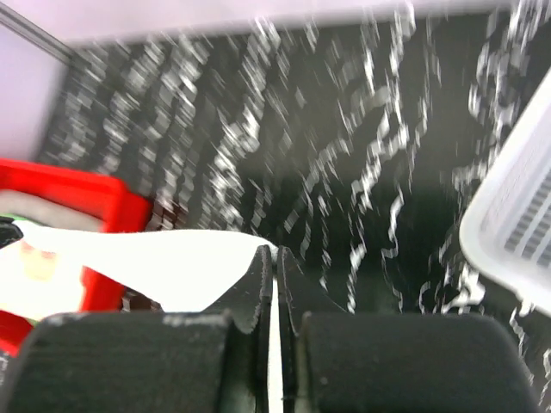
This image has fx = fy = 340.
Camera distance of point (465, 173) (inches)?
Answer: 15.3
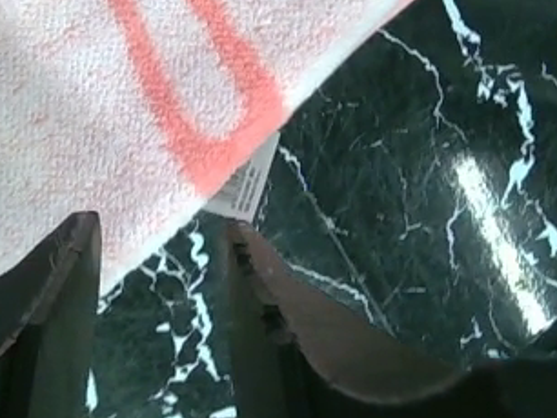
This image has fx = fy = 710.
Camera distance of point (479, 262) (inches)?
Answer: 11.8
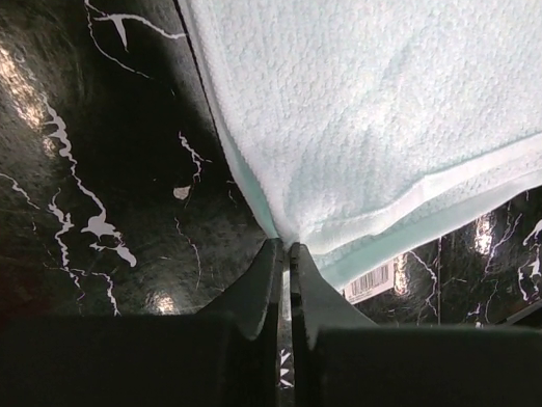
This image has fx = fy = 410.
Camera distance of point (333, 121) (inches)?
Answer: 5.9
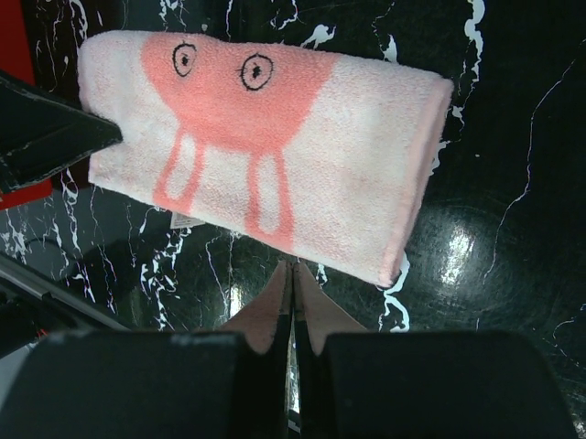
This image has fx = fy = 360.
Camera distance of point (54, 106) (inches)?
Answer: 8.9
